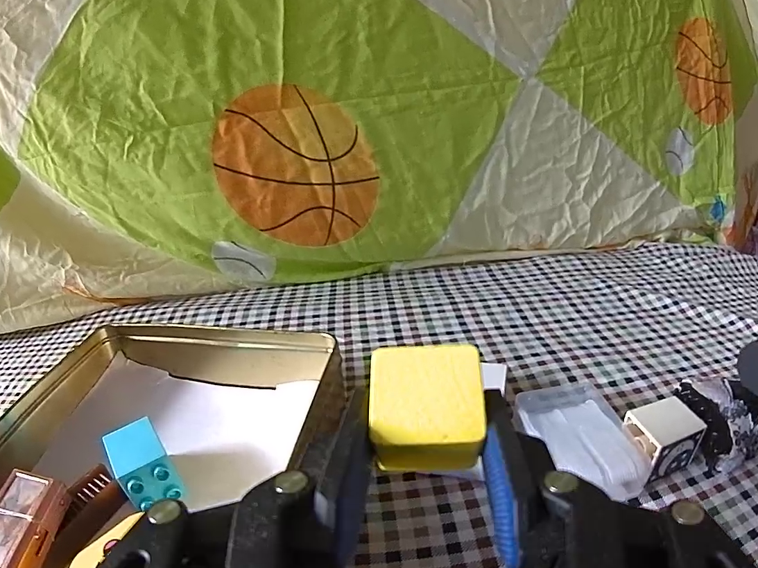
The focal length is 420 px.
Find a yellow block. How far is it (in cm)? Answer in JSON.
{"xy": [424, 391], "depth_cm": 10.6}
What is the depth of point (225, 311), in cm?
38.3
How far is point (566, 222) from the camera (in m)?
0.473
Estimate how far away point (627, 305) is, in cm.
38.2
